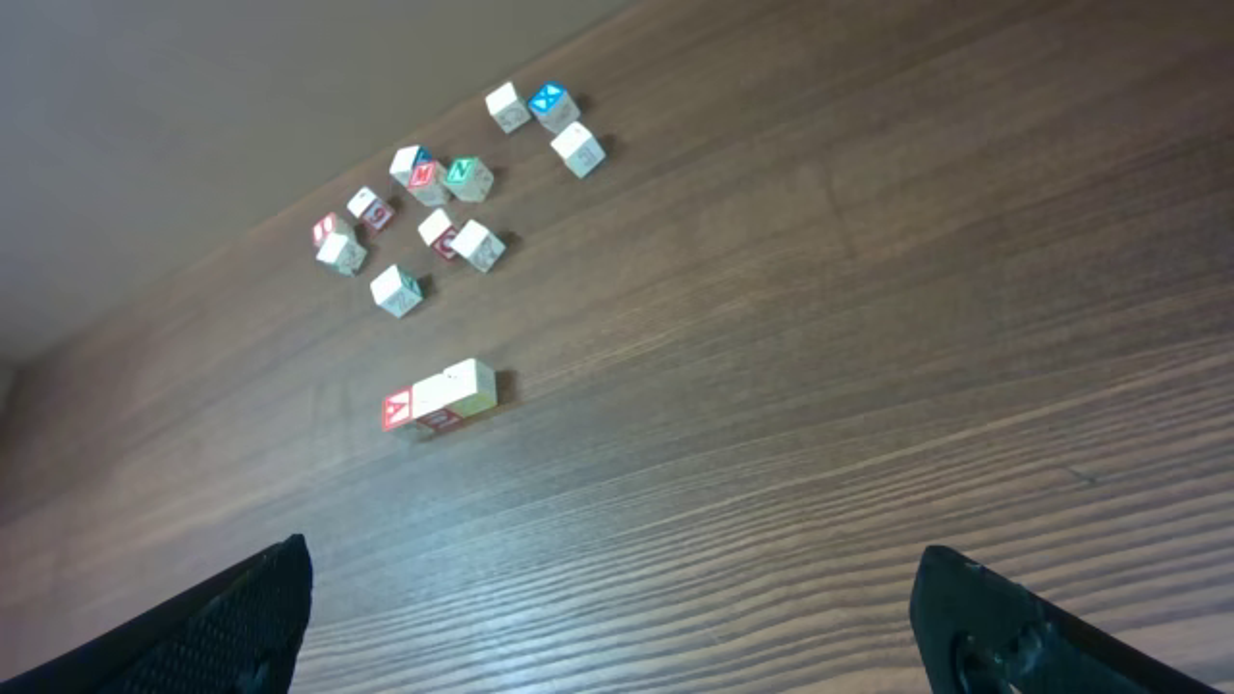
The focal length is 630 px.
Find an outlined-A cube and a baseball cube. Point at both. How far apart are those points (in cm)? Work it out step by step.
Outlined-A cube: pixel (469, 180), depth ≈ 58.1 cm
Baseball cube: pixel (575, 145), depth ≈ 53.1 cm
Gap in the image plane ≈ 10.3 cm
Depth gap = 58.1 - 53.1 = 5.0 cm
Distance = √(gap in the image plane² + depth gap²) = √(10.3² + 5.0²) = 11.4 cm
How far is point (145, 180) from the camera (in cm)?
70.2
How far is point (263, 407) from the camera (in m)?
0.616
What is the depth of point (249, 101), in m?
0.647
